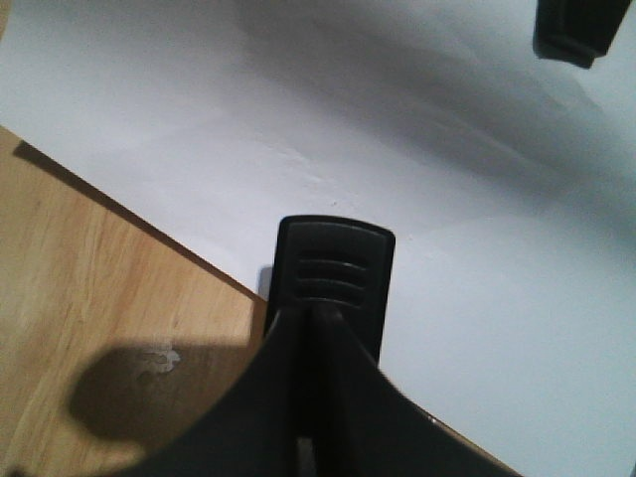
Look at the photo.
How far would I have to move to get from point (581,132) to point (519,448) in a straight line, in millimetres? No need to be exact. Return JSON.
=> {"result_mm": 145}
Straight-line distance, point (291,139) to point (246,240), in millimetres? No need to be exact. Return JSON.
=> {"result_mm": 54}
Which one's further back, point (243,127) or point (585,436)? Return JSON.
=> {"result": "point (243,127)"}
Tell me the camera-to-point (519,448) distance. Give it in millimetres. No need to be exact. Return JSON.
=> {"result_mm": 195}
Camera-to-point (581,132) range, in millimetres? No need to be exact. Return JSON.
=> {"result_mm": 234}
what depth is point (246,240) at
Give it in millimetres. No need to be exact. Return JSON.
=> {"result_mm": 219}
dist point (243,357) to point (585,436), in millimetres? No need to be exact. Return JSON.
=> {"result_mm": 140}
